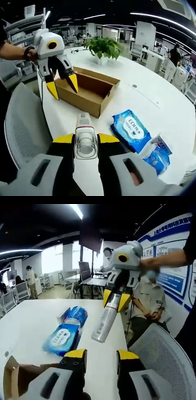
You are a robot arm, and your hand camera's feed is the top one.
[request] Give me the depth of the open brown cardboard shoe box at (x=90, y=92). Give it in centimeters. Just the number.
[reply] 50.3
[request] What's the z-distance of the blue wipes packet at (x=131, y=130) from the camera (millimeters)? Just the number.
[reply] 294
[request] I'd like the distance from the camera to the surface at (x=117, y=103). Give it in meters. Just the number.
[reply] 0.455
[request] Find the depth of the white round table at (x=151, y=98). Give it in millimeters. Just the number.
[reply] 509
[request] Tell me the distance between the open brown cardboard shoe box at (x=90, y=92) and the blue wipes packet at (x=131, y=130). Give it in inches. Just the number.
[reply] 12.5
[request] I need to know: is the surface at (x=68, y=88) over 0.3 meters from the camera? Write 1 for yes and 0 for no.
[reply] 1
